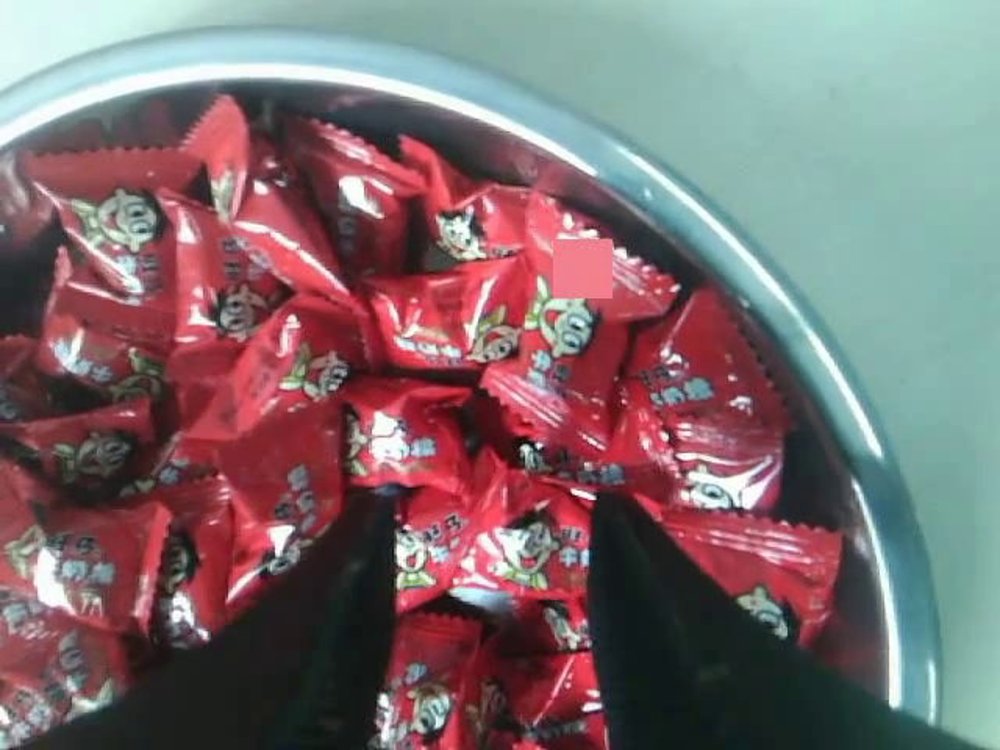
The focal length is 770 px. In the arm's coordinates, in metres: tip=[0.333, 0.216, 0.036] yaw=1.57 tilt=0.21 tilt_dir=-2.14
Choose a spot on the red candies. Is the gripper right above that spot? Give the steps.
Red candies: at (392, 335)
Going straight down, the gripper lands at: (518, 471)
Offset right in the picture ≈ -0.027 m
Offset up in the picture ≈ 0.023 m
Picture right, in the arm's axes = (cos(yaw), sin(yaw)) = (cos(1.57), sin(1.57)) = (0.001, 1.000)
Picture up, in the arm's axes = (-sin(yaw), cos(yaw)) = (-1.000, 0.001)
Move = offset right × picture right + offset up × picture up = -0.027 × (0.001, 1.000) + 0.023 × (-1.000, 0.001) = (-0.023, -0.027) m
Goal = tip + move = (0.333, 0.216) + (-0.023, -0.027) = (0.310, 0.189) m
Length of the move = √((-0.023)² + (-0.027)²) = 0.035 m
Lined up (within 0.02 m)? 0.035 ≥ 0.02, so no
